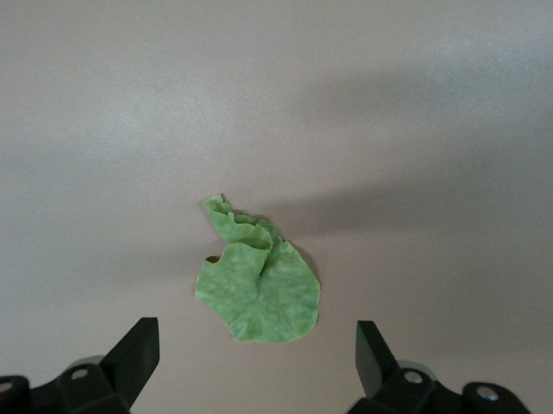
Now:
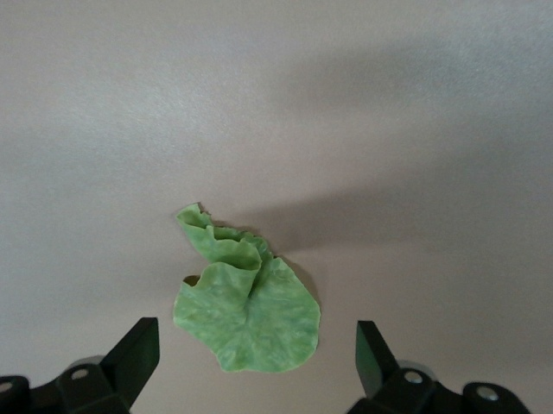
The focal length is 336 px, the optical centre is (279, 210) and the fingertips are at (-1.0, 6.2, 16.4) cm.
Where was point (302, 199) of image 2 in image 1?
[308, 193]
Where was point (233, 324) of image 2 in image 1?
[246, 299]
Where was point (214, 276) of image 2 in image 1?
[233, 254]
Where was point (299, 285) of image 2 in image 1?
[303, 265]
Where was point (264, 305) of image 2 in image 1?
[273, 283]
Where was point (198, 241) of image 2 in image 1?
[220, 226]
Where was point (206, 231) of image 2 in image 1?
[227, 217]
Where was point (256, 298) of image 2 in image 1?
[266, 276]
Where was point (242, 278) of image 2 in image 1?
[256, 256]
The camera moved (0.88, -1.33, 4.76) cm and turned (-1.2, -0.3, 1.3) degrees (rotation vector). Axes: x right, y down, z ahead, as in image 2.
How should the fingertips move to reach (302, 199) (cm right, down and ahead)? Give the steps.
Match in image 1: (308, 193)
Lens distortion: small
Corrected for the turn = (308, 193) rotated by (1.2, 0.3, -1.3) degrees = (309, 185)
Parallax in y = 185 - 199 = -14 px
Pixels from centre = 185 - 210 = -25 px
Depth = (focal length * move down - pixels from centre * move ahead) / parallax = (336 * (-1.33) - (-25) * 4.76) / (-14) = (-446.88 - (-119)) / (-14) = -327.88 / (-14) = 23.4 cm
Right of the camera = (x - centre x) * depth / focal length = (302 - 279) * 23.4 / 336 = 1.6 cm
Down from the camera = (y - centre y) * depth / focal length = (199 - 210) * 23.4 / 336 = -0.8 cm
Offset = (right, down, depth) - fingertips = (1.6, -0.8, 23.4) - (-1.0, 6.2, 16.4) = (2.6, -7.0, 7.0) cm
Between the fingers? no
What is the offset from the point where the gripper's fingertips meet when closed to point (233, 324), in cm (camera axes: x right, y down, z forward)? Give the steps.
Match in image 1: (246, 299)
Lens distortion: small
Corrected for the turn = (246, 299) rotated by (1.2, 0.3, -1.3) degrees = (250, 292)
Parallax in y = 292 - 324 = -32 px
Pixels from centre = 292 - 210 = 82 px
Depth = (focal length * move down - pixels from centre * move ahead) / parallax = (336 * (-1.33) - 82 * 4.76) / (-32) = (-446.88 - 390.32) / (-32) = -837.2 / (-32) = 26.2 cm
Right of the camera = (x - centre x) * depth / focal length = (233 - 279) * 26.2 / 336 = -3.6 cm
Down from the camera = (y - centre y) * depth / focal length = (324 - 210) * 26.2 / 336 = 8.9 cm
Offset = (right, down, depth) - fingertips = (-3.6, 8.9, 26.2) - (-1.0, 6.2, 16.4) = (-2.6, 2.7, 9.8) cm
Between the fingers? no
